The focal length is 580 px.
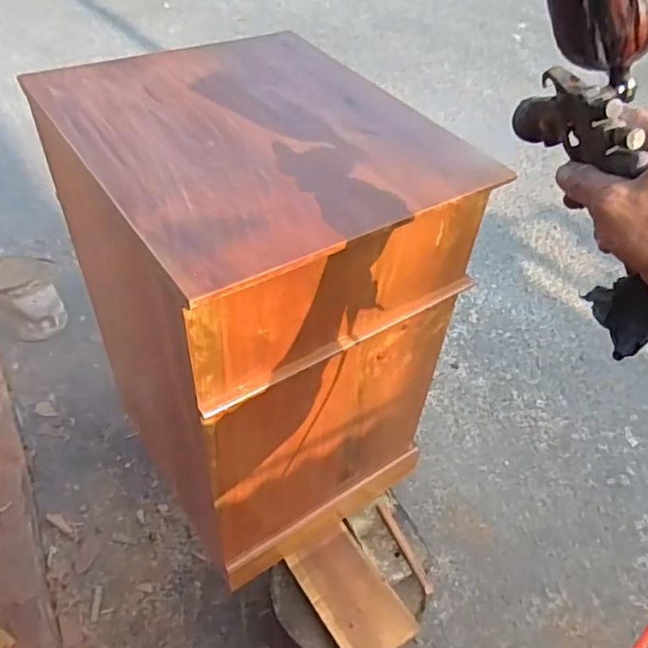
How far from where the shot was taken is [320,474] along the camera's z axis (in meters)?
1.037

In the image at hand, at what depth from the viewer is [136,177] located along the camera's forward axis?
2.000 ft

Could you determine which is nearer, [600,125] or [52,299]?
[600,125]

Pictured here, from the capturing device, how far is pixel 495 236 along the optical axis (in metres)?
2.665

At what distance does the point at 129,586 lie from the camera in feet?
4.678

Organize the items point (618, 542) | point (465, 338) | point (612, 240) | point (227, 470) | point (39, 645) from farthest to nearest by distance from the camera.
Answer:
point (465, 338), point (618, 542), point (39, 645), point (227, 470), point (612, 240)

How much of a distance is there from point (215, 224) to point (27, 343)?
1595mm

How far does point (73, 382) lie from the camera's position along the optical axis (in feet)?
6.068

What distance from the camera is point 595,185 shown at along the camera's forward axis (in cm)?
36.7

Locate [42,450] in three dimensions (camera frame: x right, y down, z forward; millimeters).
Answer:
(-803, 362, 1671)

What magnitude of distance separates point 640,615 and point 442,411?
75.0 centimetres

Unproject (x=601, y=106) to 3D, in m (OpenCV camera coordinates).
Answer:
(0.176, -0.138, 0.360)

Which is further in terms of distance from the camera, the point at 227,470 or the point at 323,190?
the point at 227,470

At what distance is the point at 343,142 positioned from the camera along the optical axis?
0.686 m

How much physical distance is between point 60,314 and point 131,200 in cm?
152.5

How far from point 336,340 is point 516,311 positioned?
1.704 meters

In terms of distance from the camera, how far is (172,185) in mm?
607

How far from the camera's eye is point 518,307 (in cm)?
225.8

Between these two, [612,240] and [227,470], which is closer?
[612,240]

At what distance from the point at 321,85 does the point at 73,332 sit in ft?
4.730

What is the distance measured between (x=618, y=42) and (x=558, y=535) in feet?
4.894

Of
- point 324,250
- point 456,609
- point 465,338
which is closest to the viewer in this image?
point 324,250

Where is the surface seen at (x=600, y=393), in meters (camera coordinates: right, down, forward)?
(0.948, 0.237, 1.938)
